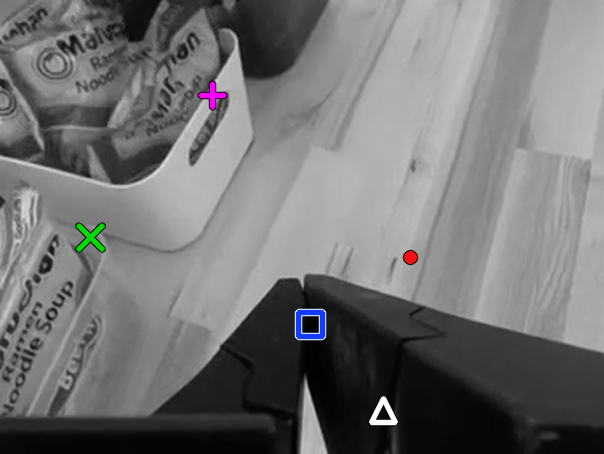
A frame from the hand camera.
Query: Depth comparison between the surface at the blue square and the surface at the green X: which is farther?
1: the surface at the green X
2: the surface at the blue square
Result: 1: the surface at the green X
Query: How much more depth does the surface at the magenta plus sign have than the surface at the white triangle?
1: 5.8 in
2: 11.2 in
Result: 2: 11.2 in
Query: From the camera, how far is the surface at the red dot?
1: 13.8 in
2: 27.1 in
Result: 1: 13.8 in
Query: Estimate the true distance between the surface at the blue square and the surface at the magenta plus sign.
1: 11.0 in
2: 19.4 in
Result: 1: 11.0 in
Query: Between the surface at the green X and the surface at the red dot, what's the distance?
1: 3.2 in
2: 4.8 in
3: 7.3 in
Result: 3: 7.3 in
